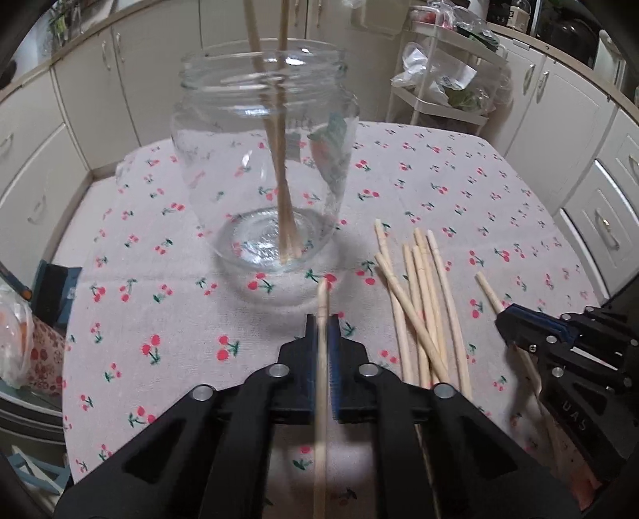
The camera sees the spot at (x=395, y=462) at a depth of 4.2 cm.
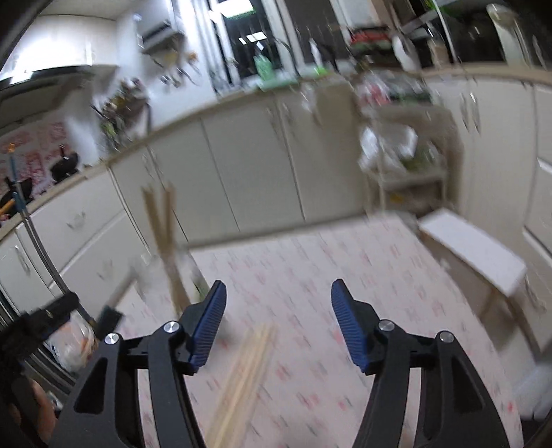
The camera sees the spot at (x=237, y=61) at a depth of 129.2 cm.
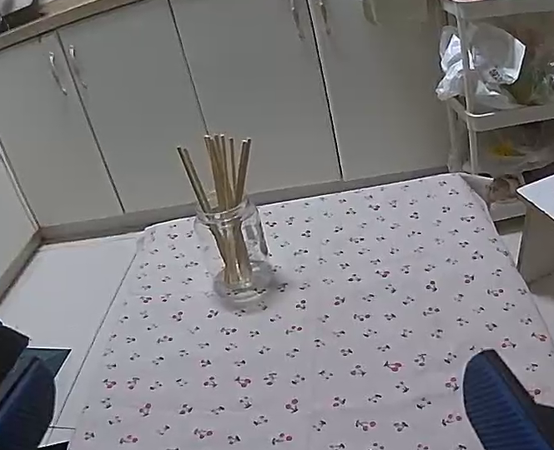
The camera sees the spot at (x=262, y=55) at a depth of 138.6 cm.
